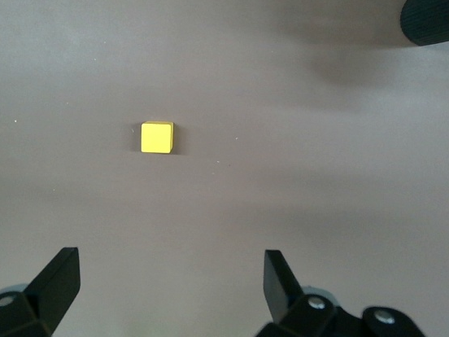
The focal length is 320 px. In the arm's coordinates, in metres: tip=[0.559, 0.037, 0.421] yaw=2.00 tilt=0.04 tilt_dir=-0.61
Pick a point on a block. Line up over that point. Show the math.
Block: at (156, 133)
Where the gripper would land: (194, 144)
Gap right in the picture ≈ -0.062 m
Gap up in the picture ≈ 0.027 m
Picture right, in the arm's axes = (cos(yaw), sin(yaw)) = (cos(2.00), sin(2.00)) = (-0.416, 0.909)
Picture up, in the arm's axes = (-sin(yaw), cos(yaw)) = (-0.909, -0.416)
Move = gap right * picture right + gap up * picture up = -0.062 * (-0.416, 0.909) + 0.027 * (-0.909, -0.416) = (0.001, -0.068) m
Target = tip + move = (0.559, 0.037) + (0.001, -0.068) = (0.560, -0.031) m
Length of the move = sqrt(0.001^2 + (-0.068)^2) = 0.068 m
Already lined up (within 0.02 m)? 0.068 >= 0.02, so no
